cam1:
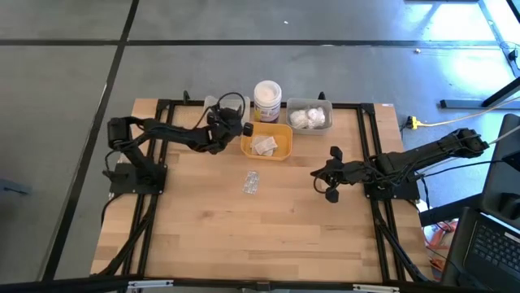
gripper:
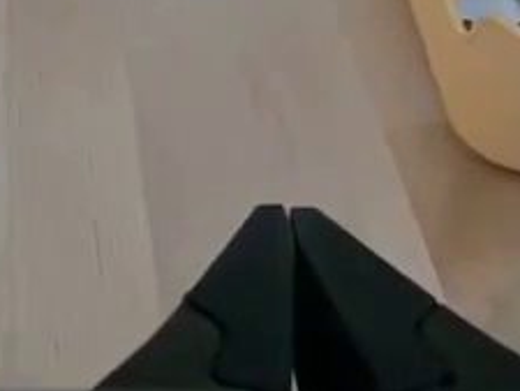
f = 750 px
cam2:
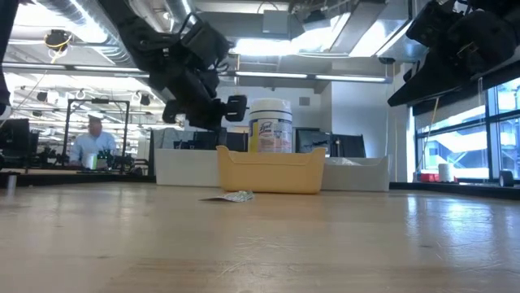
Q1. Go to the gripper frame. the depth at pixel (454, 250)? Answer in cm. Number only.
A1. 26.5

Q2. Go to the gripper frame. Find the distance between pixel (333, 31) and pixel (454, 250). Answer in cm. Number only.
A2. 10.6

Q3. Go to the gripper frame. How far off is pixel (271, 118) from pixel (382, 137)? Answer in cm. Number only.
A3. 4.2

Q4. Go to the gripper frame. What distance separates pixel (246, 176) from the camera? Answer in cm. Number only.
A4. 27.3

